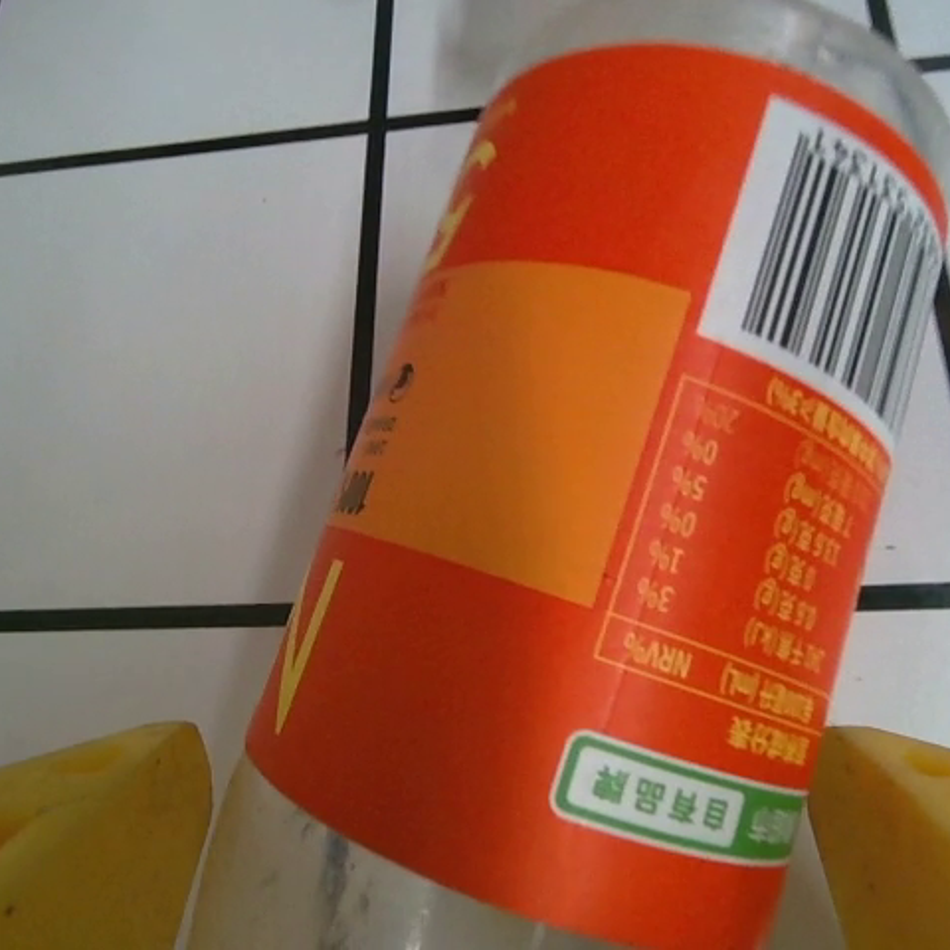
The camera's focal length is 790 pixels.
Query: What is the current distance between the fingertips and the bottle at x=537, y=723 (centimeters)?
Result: I'd put it at 3.4 centimeters.
